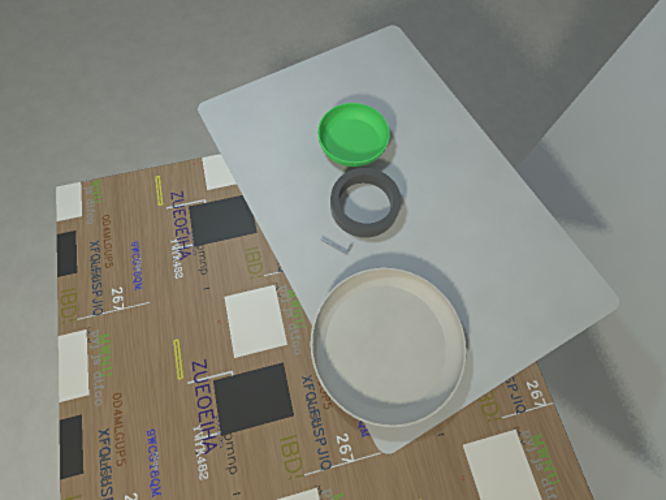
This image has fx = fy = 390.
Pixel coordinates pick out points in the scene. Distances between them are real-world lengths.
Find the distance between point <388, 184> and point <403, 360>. 240 millimeters
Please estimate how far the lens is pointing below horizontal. 70°
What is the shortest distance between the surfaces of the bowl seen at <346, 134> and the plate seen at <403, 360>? 157 millimeters
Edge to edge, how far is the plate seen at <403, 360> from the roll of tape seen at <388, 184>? 53 millimeters
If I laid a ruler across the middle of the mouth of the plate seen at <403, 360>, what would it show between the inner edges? 186 millimeters
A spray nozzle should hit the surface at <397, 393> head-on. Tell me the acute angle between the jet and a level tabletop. 90°
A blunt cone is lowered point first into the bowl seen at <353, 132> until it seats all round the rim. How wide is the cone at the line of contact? 102 millimeters
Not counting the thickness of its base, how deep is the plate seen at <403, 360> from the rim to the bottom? 21 millimeters
